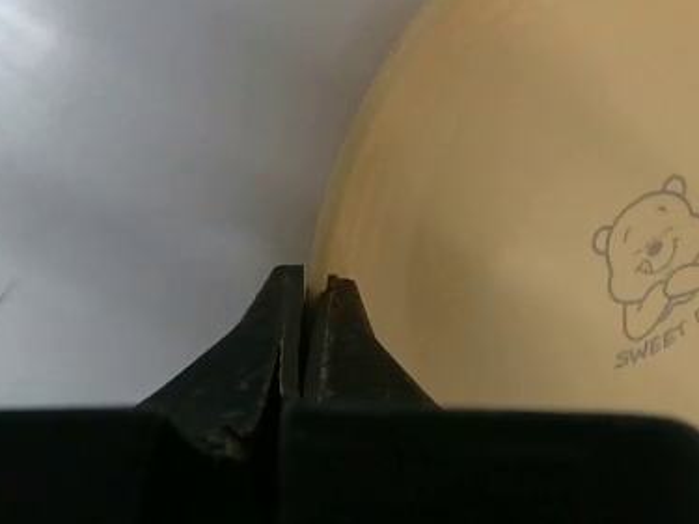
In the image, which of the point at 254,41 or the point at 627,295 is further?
the point at 627,295

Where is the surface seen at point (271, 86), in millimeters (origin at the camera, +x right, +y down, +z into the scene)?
(-17, -38, 155)

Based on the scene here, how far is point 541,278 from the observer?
176mm

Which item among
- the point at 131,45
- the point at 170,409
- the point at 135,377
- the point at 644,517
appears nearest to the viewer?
the point at 644,517

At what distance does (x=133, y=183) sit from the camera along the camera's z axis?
0.153m

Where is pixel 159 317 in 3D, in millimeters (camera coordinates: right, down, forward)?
(-42, 12, 164)

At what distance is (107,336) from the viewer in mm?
162

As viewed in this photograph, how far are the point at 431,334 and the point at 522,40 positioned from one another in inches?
2.73

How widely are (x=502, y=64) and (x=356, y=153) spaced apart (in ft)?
0.123

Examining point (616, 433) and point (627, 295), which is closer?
point (616, 433)

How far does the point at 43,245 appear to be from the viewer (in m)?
0.152

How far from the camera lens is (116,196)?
0.153 metres

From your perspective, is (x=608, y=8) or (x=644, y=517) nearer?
(x=644, y=517)

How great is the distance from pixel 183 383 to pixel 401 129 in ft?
0.276

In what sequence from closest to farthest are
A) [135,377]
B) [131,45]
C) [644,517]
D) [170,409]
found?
[644,517] → [170,409] → [131,45] → [135,377]

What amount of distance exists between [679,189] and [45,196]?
14.7cm

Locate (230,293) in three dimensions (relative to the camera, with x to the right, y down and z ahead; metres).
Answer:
(-0.027, 0.007, 0.167)

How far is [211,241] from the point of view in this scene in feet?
0.530

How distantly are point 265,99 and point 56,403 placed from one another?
81 millimetres

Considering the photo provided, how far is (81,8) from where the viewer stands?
0.459 feet

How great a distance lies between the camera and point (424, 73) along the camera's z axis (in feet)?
0.500

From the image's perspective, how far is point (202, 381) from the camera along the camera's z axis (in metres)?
0.089

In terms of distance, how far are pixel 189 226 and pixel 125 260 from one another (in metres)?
0.015
